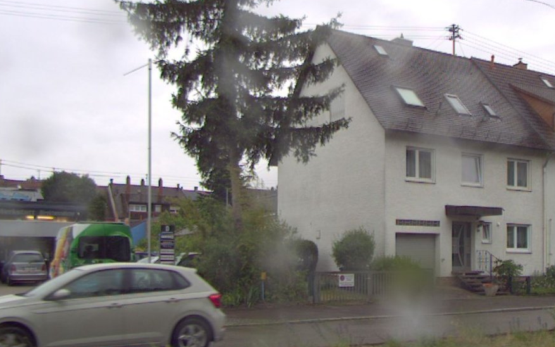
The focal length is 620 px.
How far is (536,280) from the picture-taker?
2575cm

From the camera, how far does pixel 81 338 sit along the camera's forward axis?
28.8ft

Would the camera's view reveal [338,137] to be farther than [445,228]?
Yes

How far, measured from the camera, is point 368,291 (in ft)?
73.9

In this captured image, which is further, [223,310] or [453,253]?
[453,253]

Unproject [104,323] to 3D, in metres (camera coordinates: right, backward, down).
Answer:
(-2.47, -8.94, 2.07)

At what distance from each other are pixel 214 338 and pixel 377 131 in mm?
17061

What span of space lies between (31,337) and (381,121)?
1851 centimetres

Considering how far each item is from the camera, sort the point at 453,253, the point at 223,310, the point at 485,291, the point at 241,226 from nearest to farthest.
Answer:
the point at 223,310, the point at 241,226, the point at 485,291, the point at 453,253

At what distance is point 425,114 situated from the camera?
26635 millimetres

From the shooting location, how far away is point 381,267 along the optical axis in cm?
2107

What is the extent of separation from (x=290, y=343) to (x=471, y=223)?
64.5ft

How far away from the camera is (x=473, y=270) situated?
25541mm

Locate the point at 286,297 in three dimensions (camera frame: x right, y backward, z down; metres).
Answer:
(0.30, -19.28, 3.72)

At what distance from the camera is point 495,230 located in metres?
27.6

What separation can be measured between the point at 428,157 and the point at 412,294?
276 inches

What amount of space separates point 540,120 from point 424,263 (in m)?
13.0

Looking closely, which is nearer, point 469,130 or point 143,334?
point 143,334

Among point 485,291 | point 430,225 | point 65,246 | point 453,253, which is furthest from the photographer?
point 453,253

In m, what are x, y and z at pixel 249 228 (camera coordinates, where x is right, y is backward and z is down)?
(-0.95, -21.52, 1.83)

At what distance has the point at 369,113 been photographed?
2593 centimetres

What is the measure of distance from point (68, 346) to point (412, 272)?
15107 mm

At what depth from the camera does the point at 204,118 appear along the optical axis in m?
20.0
